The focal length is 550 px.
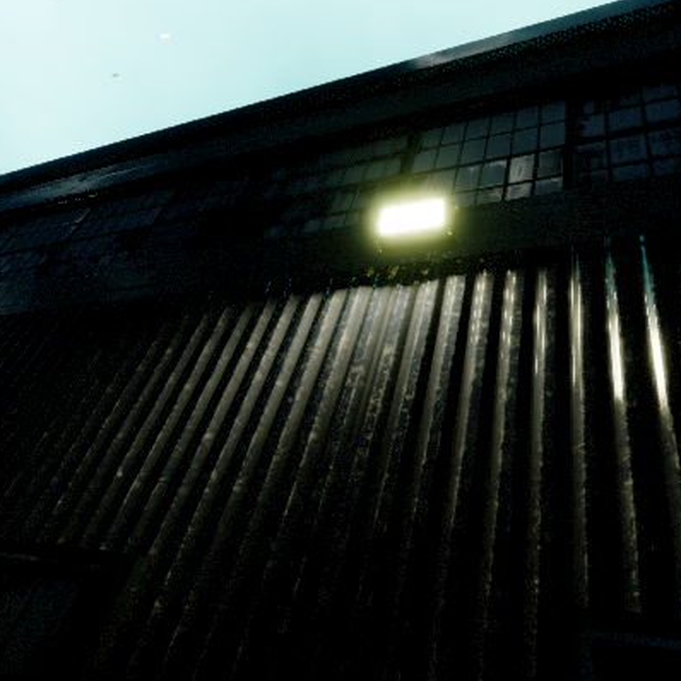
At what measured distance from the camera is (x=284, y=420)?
2.92 m

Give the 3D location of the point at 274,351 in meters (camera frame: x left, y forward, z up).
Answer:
(0.39, 3.34, -0.07)

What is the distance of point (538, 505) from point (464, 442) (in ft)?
1.43

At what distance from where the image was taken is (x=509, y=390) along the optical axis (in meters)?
2.50

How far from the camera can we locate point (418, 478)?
2.37 metres

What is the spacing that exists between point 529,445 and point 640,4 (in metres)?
3.96

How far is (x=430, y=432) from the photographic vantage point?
2.51 m

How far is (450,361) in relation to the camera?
2.75 metres

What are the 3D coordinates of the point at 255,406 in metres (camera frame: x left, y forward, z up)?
(0.46, 3.08, -0.38)

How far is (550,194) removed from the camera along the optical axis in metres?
3.36

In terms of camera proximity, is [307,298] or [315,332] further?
[307,298]

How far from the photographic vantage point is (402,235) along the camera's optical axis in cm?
348

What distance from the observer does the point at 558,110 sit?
4237mm

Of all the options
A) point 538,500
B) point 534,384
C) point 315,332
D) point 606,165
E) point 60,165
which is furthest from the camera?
point 60,165

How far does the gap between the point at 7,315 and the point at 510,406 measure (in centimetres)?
462

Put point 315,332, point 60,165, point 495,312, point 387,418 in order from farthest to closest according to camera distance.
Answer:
point 60,165
point 315,332
point 495,312
point 387,418

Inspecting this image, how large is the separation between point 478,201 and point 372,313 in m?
1.28

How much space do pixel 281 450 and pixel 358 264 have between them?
4.63 ft

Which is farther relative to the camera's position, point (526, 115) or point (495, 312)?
point (526, 115)

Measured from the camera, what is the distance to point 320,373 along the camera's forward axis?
3059mm

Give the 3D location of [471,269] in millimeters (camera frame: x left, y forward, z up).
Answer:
(-770, 3165, 406)

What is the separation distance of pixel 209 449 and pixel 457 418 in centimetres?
137

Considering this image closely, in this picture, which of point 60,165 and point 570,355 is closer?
point 570,355
